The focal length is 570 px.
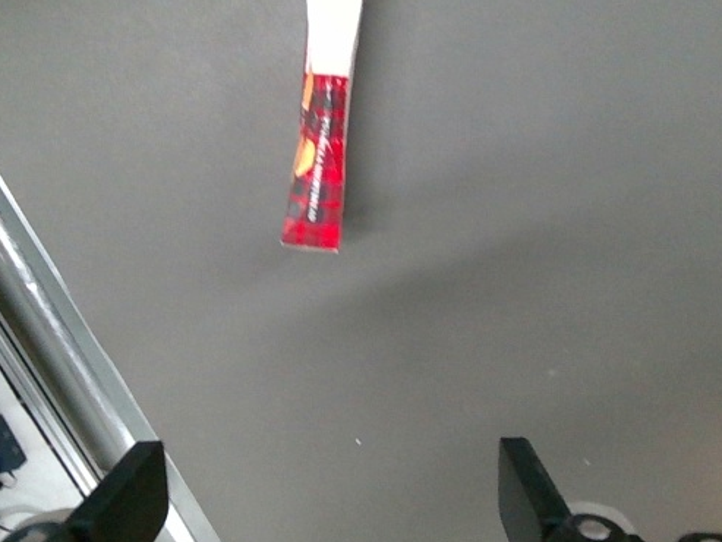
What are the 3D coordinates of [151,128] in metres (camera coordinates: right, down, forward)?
(-0.177, -0.121, 0.480)

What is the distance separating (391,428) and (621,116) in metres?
0.360

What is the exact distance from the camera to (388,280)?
52.3cm

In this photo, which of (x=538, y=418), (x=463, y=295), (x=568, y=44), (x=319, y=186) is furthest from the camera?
(x=538, y=418)

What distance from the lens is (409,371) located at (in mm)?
552

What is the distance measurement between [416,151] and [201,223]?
0.655ft

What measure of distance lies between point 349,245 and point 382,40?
17.6 centimetres

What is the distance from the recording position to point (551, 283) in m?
0.522

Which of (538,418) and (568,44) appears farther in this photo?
(538,418)

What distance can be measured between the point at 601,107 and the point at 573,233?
0.110 m

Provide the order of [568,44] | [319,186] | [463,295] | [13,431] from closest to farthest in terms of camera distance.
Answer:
[319,186]
[568,44]
[463,295]
[13,431]

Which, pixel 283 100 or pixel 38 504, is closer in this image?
pixel 283 100

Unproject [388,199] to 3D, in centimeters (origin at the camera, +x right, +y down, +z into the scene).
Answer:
(2.5, -6.3, 50.0)

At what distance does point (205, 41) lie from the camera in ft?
1.504

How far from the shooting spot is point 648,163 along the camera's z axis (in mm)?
487

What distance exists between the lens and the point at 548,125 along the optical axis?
478 mm

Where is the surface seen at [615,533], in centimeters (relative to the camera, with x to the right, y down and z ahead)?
(4.6, 4.7, 10.1)

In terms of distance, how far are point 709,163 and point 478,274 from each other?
222 mm

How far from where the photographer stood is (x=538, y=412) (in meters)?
0.565

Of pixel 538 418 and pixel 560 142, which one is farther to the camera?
pixel 538 418

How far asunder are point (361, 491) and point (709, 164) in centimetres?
45.7

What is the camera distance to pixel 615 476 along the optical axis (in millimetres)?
588

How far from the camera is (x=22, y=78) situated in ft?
1.535
